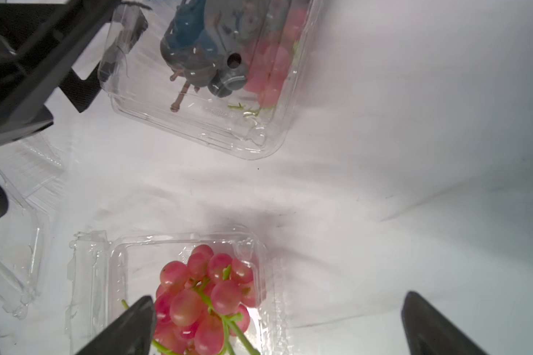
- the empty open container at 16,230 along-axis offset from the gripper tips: 21.1 cm
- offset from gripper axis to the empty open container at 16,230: left 36.8 cm / down 13.1 cm
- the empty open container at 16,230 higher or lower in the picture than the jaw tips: higher
